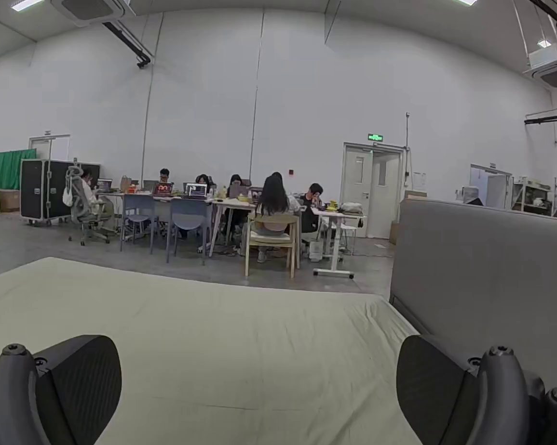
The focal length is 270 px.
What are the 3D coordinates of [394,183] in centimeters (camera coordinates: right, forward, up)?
(283.8, 629.2, 92.5)

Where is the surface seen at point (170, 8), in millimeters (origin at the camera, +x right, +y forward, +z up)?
(-2640, 5185, 5448)

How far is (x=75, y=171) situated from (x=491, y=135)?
31.759 ft

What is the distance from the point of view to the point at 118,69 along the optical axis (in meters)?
5.487

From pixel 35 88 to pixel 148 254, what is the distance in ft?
23.956

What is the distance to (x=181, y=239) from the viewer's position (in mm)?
4613

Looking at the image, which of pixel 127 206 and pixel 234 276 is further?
pixel 127 206

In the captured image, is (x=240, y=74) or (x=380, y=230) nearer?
(x=240, y=74)

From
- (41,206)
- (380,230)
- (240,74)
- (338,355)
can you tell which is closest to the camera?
(338,355)

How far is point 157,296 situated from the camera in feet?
3.602

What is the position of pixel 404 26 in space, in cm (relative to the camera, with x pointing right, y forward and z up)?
(342.1, 552.1, 506.3)

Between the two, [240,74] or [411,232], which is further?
[240,74]

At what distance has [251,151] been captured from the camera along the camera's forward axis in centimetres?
593.7

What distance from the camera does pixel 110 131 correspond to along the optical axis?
5.712 meters

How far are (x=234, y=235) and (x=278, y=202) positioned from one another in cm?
185.3

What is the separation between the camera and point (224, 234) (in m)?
4.431

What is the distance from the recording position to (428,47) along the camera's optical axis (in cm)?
570.7

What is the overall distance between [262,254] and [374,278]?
150.2 cm

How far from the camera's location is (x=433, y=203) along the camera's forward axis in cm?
98.7

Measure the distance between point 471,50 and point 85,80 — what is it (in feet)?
35.815

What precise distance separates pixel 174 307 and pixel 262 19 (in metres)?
6.920

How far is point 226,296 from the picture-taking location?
1198mm

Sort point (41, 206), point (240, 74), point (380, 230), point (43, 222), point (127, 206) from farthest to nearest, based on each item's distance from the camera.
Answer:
point (380, 230) → point (240, 74) → point (43, 222) → point (41, 206) → point (127, 206)
